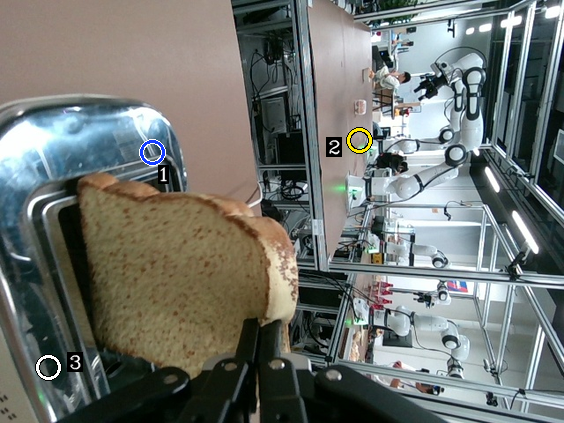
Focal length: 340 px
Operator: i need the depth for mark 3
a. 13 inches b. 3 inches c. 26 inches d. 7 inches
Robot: d. 7 inches
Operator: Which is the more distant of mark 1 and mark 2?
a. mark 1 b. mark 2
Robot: b. mark 2
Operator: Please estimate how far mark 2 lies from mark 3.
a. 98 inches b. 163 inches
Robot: a. 98 inches
